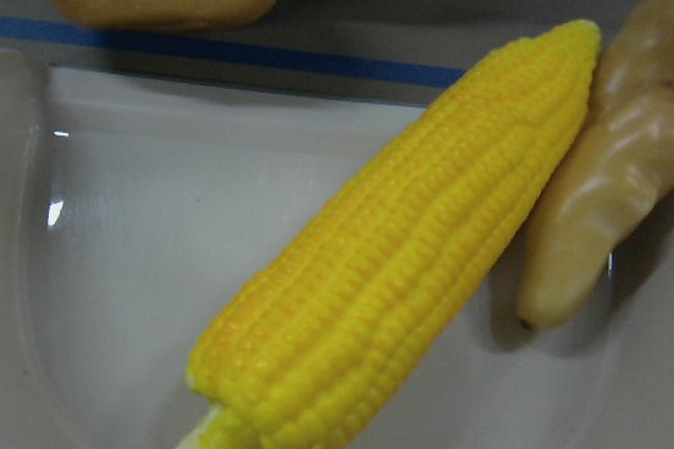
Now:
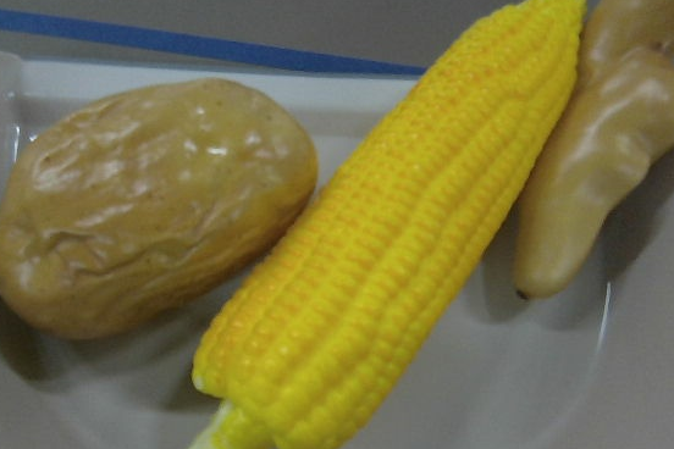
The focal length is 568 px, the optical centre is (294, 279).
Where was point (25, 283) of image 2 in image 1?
moved
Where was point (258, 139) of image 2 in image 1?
moved
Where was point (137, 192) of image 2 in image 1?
moved
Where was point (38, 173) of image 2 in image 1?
moved
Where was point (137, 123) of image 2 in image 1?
moved
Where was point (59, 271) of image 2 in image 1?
moved
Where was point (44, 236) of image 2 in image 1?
moved
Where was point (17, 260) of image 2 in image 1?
moved
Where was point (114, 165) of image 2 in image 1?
moved
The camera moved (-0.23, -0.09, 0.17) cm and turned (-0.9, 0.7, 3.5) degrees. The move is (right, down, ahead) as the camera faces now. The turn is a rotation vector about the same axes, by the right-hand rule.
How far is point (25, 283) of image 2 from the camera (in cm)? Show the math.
Match in image 1: it moved, so can't triangulate
Depth ≈ 14.1 cm
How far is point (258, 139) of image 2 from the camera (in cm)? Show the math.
Match in image 1: it moved, so can't triangulate
Depth ≈ 14.7 cm
